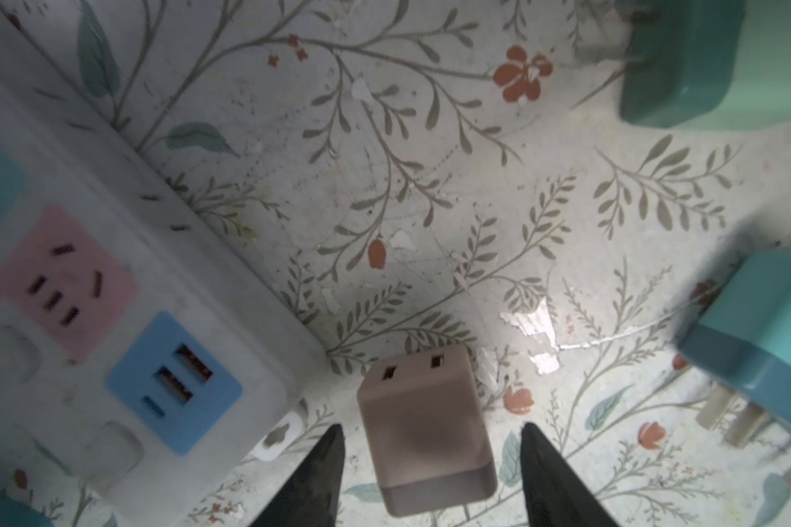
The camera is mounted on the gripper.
### How far must the jaws travel forward to reach the level of the white power strip?
0.012 m

### What's the horizontal offset of the white power strip from the tool tip in this view?
left 0.084 m

### Vertically, in the gripper's view, how far is the white power strip from the jaws' center line?
up 0.021 m

